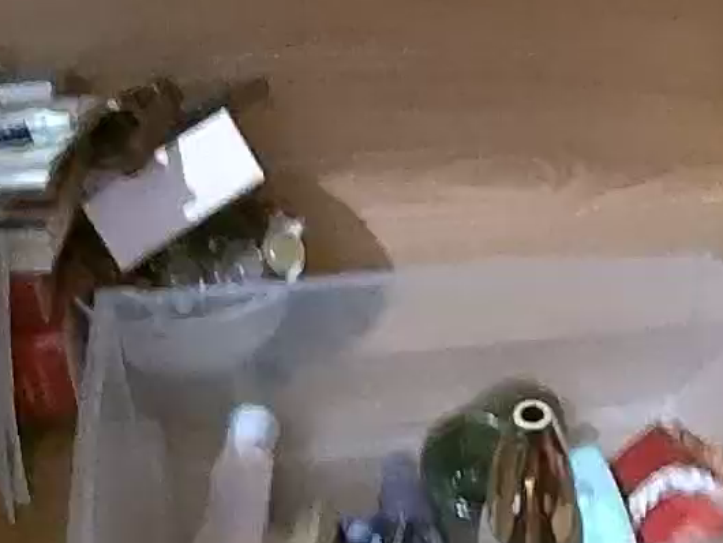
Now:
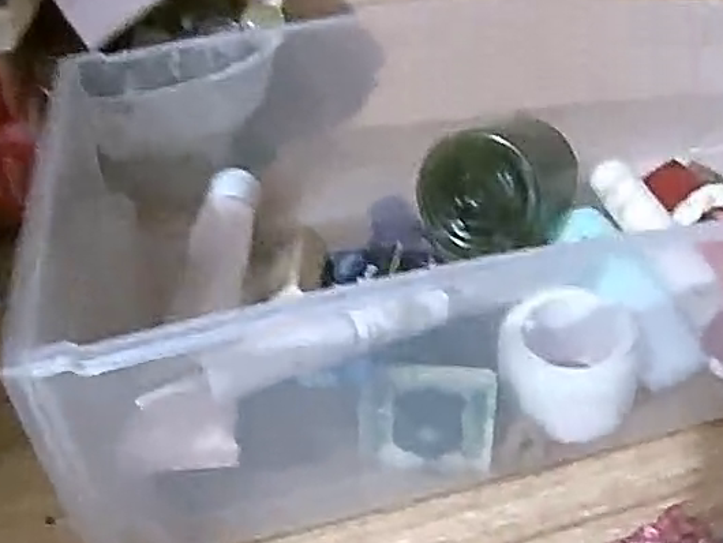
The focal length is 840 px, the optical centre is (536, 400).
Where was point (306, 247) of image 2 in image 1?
[322, 519]
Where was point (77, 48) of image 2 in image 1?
[110, 271]
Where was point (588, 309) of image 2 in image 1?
out of view
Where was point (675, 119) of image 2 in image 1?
[665, 364]
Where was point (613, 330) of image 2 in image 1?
out of view
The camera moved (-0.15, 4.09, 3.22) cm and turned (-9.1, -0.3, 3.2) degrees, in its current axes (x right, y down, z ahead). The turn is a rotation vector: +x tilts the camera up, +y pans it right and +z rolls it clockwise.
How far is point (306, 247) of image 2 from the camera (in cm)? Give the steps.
In image 1: (322, 519)
Lens distortion: too large to triangulate
Depth by eye ~ 22.3 cm
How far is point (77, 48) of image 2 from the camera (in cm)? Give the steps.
In image 1: (110, 271)
Lens distortion: too large to triangulate
Depth by eye ~ 27.2 cm
